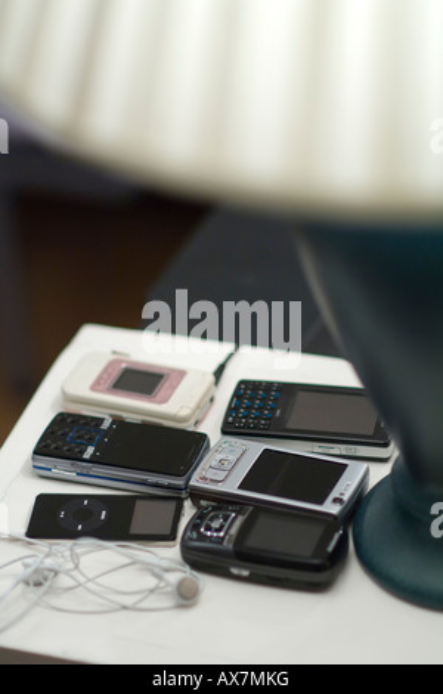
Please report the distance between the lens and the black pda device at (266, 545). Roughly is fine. 82 cm
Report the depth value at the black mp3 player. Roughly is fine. 87 cm
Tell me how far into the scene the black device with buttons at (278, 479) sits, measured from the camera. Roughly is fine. 87 cm
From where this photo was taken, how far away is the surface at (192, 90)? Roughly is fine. 55 cm
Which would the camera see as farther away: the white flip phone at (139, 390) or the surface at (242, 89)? the white flip phone at (139, 390)
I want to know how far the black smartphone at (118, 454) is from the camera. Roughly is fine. 89 cm
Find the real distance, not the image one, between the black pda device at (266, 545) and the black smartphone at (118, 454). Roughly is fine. 12 cm
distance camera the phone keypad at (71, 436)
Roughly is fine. 91 cm
